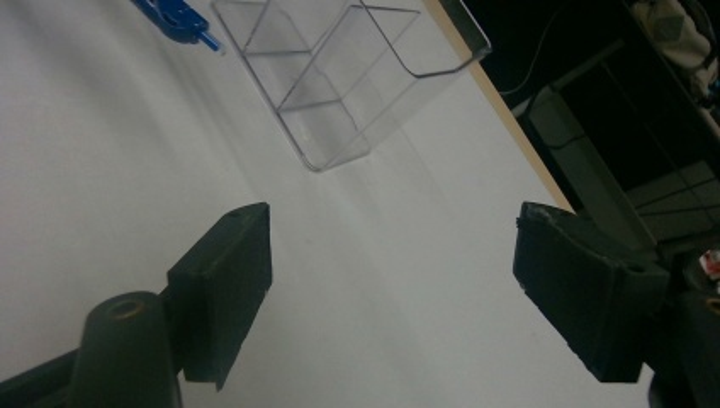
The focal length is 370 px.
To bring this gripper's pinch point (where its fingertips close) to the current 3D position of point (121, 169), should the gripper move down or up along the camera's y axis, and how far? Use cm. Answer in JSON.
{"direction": "up", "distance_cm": 2.1}

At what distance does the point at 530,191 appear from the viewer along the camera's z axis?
361 mm

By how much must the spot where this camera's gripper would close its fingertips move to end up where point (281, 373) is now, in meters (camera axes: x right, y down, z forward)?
(-0.042, 0.066, 0.045)

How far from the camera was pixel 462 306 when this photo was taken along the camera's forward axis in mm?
238

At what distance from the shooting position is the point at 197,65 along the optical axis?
20.0 centimetres

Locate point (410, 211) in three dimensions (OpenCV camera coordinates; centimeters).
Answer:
(3.4, 0.6, 24.8)

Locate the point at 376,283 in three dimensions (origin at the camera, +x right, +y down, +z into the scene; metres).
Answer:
(0.009, 0.044, 0.206)

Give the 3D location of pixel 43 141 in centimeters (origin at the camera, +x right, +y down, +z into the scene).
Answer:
(-12.2, -2.4, 14.1)

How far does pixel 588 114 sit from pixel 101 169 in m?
1.565

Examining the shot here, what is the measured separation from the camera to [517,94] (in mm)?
1559

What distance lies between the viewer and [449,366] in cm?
21.1

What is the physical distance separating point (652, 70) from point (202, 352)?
1.153 meters

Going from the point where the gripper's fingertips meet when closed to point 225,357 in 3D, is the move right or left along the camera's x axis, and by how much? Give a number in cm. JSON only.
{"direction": "left", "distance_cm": 3.5}

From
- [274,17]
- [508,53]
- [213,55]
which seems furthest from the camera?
[508,53]

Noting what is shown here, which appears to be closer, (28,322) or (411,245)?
(28,322)

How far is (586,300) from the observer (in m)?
0.074

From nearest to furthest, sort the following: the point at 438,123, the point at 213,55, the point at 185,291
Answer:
1. the point at 185,291
2. the point at 213,55
3. the point at 438,123

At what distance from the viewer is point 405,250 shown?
230 millimetres

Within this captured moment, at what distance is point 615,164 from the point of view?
52.87 inches

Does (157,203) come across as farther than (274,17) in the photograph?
No

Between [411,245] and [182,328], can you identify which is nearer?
[182,328]

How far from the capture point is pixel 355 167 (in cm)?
23.6

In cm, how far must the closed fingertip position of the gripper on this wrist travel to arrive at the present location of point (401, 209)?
13.2

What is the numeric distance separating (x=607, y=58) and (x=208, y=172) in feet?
4.878

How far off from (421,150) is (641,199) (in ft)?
4.632

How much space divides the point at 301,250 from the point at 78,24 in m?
0.148

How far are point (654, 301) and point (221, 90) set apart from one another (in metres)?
0.203
